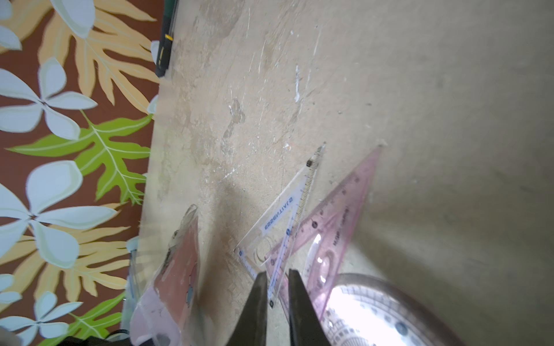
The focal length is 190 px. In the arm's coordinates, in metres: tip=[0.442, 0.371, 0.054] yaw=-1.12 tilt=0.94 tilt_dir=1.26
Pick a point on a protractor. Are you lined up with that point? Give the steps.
Protractor: pixel (374, 312)
Where the gripper would land if lowered vertically: (321, 264)
Error right in the image ≈ 0.030 m
Error up in the image ≈ -0.016 m
Image right, in the arm's axes = (cos(yaw), sin(yaw)) = (cos(-1.12), sin(-1.12)) = (0.436, -0.900)
Image up, in the arm's axes = (-sin(yaw), cos(yaw)) = (0.900, 0.436)
Move = error right × image right + error up × image up = 0.030 × (0.436, -0.900) + (-0.016) × (0.900, 0.436) = (-0.001, -0.034) m
New position = tip + move = (0.442, 0.371) + (-0.001, -0.034) = (0.441, 0.337) m
Distance to move = √((-0.001)² + (-0.034)²) = 0.034 m
Lined up (within 0.02 m)? 0.034 ≥ 0.02, so no
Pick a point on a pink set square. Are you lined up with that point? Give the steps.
Pink set square: pixel (332, 221)
Where the gripper would land if lowered vertically: (321, 264)
Error right in the image ≈ 0.009 m
Error up in the image ≈ 0.026 m
Image right, in the arm's axes = (cos(yaw), sin(yaw)) = (cos(-1.12), sin(-1.12)) = (0.436, -0.900)
Image up, in the arm's axes = (-sin(yaw), cos(yaw)) = (0.900, 0.436)
Move = error right × image right + error up × image up = 0.009 × (0.436, -0.900) + 0.026 × (0.900, 0.436) = (0.027, 0.003) m
New position = tip + move = (0.442, 0.371) + (0.027, 0.003) = (0.469, 0.374) m
Distance to move = √(0.027² + 0.003²) = 0.027 m
Lined up (within 0.02 m)? 0.027 ≥ 0.02, so no
